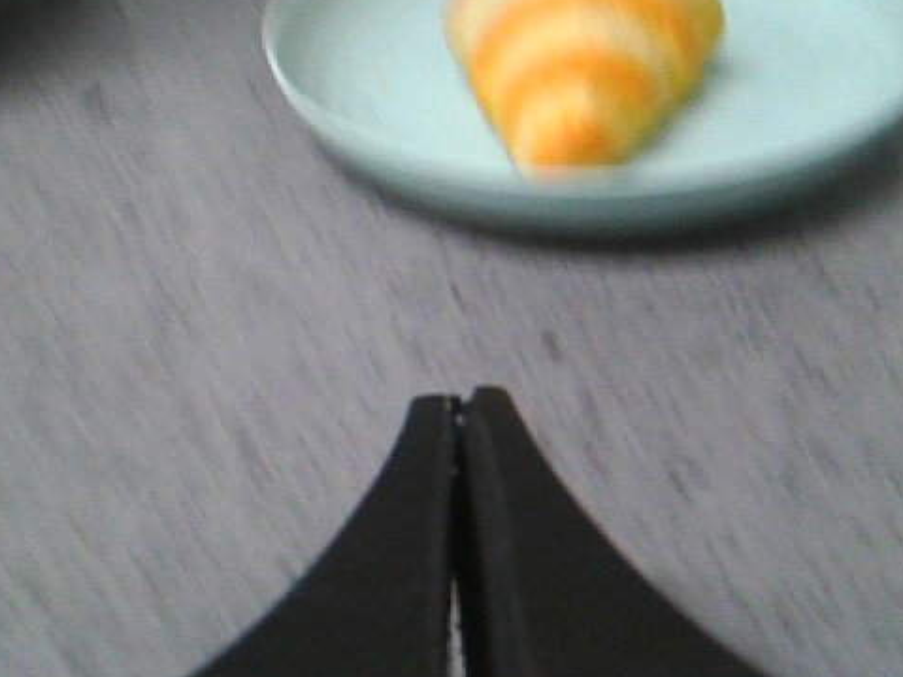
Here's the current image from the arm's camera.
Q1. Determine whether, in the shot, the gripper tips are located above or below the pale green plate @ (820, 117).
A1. below

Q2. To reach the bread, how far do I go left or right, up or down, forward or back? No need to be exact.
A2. right 3cm, up 3cm and forward 15cm

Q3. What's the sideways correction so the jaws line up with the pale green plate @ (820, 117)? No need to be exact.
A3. right 10cm

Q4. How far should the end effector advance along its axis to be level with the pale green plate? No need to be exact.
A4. 16cm

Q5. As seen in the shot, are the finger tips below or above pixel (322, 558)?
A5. above

